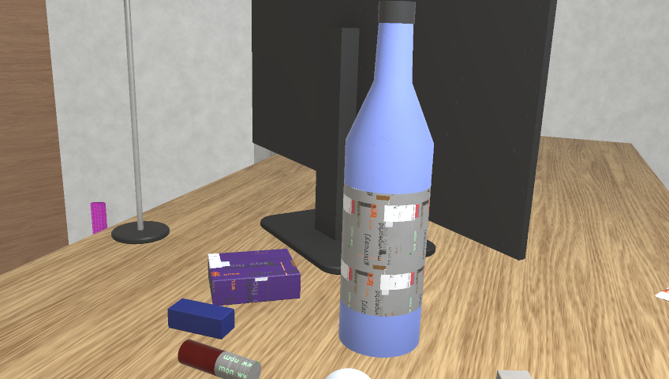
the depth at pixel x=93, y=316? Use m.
0.574 meters.
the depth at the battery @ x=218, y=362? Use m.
0.471 meters.
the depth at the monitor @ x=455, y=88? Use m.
0.581 meters.
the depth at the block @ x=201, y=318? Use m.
0.539 meters.
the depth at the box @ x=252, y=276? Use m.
0.606 meters.
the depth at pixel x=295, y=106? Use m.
0.882 meters.
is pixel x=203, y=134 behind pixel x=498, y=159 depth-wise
Yes.
